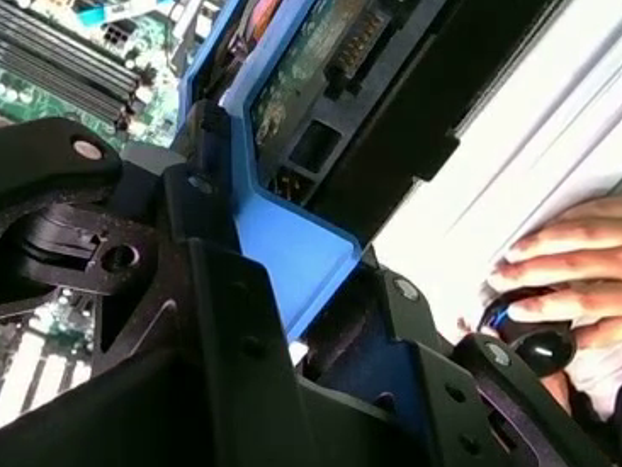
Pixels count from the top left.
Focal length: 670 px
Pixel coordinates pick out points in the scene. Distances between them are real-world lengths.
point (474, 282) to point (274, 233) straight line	40 cm
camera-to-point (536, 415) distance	11 cm
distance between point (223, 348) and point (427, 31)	7 cm
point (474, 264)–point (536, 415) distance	39 cm
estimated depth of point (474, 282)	50 cm
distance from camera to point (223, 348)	8 cm
